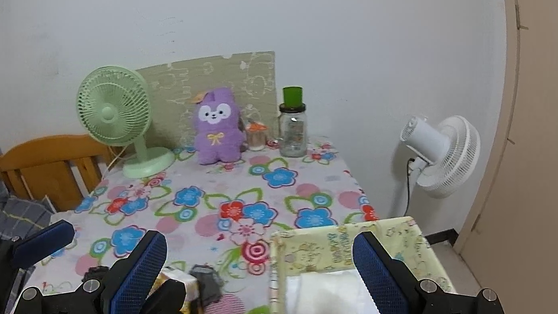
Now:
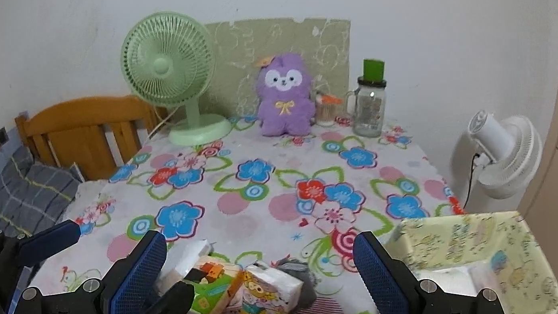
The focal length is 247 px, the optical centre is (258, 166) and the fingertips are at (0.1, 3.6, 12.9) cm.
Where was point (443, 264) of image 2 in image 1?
[334, 267]
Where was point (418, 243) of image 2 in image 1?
[296, 250]
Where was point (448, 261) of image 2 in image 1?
[338, 264]
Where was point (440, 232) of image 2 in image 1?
[315, 240]
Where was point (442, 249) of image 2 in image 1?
[326, 254]
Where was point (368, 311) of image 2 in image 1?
[265, 305]
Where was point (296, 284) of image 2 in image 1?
[190, 280]
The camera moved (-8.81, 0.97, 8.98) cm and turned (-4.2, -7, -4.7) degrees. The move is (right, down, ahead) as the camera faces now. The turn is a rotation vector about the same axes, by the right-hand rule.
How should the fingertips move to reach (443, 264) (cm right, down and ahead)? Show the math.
Match in image 1: (334, 267)
Lens distortion: too large to triangulate
Estimated depth ≈ 21.5 cm
Right of the camera ≈ 21.9 cm
Down from the camera ≈ 11.8 cm
Offset = (right, down, depth) − fingertips = (21.9, 11.8, 21.5) − (0.1, 3.6, 12.9) = (21.8, 8.2, 8.6) cm
Between the fingers? no
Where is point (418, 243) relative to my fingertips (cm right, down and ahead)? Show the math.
Match in image 1: (296, 250)
Lens distortion: too large to triangulate
Estimated depth ≈ 20.7 cm
Right of the camera ≈ 16.4 cm
Down from the camera ≈ 8.0 cm
Offset = (right, down, depth) − fingertips = (16.4, 8.0, 20.7) − (0.1, 3.6, 12.9) = (16.3, 4.4, 7.8) cm
Between the fingers? no
